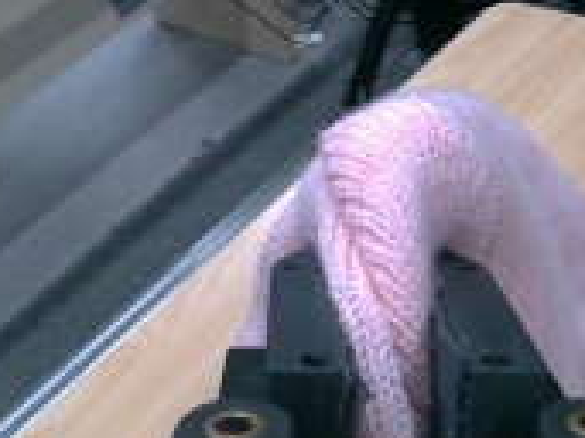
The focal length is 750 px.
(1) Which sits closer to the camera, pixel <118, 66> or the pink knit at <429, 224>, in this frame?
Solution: Should be the pink knit at <429, 224>.
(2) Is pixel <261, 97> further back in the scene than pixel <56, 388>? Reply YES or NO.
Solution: YES
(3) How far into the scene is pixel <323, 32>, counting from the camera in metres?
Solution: The depth is 1.94 meters.
